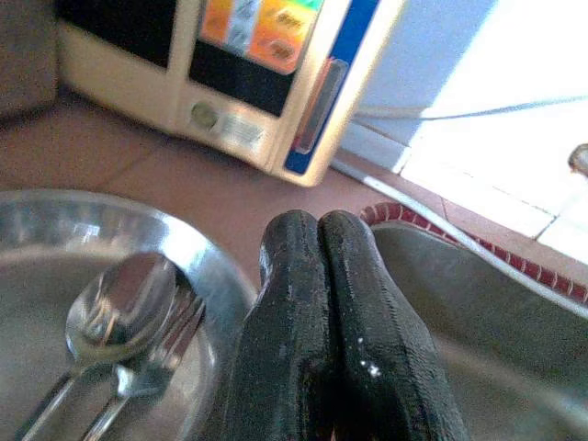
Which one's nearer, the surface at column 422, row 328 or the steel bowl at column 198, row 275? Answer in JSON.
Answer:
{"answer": "surface at column 422, row 328"}
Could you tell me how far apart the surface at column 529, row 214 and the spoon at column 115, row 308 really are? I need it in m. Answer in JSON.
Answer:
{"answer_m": 0.469}
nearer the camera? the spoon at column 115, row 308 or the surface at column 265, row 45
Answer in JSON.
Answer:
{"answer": "spoon at column 115, row 308"}
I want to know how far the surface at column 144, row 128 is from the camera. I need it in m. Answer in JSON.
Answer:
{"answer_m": 0.309}
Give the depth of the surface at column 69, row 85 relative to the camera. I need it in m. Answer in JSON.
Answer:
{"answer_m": 0.281}
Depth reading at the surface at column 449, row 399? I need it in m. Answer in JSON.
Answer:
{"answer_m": 0.055}
